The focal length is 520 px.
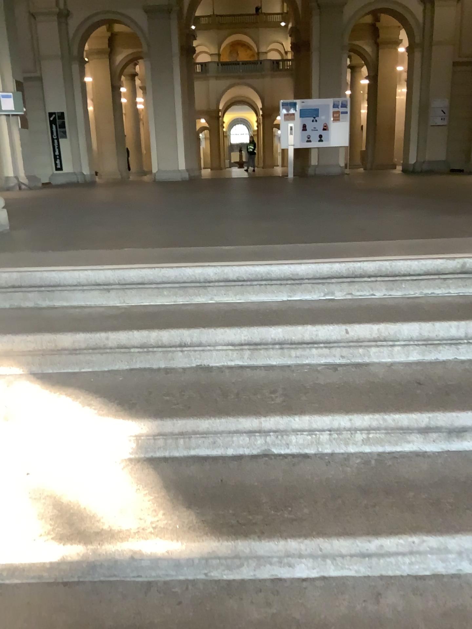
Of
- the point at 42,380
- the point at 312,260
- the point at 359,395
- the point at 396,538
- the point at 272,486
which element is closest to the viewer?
the point at 396,538

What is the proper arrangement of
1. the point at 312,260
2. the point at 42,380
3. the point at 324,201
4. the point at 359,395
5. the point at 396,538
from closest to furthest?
the point at 396,538 < the point at 359,395 < the point at 42,380 < the point at 312,260 < the point at 324,201

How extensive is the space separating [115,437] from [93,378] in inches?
9.2

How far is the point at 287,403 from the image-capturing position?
4.87 feet

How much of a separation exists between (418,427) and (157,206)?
120 inches

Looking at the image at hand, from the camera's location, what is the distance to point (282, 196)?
4.45 meters

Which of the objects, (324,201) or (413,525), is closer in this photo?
(413,525)

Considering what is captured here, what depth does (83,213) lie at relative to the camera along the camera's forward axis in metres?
3.77

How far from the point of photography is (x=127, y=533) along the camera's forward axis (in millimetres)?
1202

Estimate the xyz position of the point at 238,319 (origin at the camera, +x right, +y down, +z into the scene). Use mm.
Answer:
(12, 40, 1771)

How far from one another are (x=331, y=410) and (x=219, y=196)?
11.1 feet

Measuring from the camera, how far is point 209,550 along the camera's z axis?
1164 mm

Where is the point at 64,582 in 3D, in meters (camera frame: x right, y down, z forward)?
(-0.40, 0.65, 1.24)

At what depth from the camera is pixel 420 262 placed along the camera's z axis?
76.4 inches

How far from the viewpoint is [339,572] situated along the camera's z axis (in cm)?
123

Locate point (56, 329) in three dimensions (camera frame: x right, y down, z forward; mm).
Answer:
(-592, 72, 1740)

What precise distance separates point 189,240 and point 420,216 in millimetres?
1464

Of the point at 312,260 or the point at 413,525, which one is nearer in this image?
the point at 413,525

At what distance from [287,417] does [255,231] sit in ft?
4.95

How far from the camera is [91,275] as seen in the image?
1.94 m

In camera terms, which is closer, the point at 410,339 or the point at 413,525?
the point at 413,525

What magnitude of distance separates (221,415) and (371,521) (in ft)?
1.51

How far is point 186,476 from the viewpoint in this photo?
139 centimetres
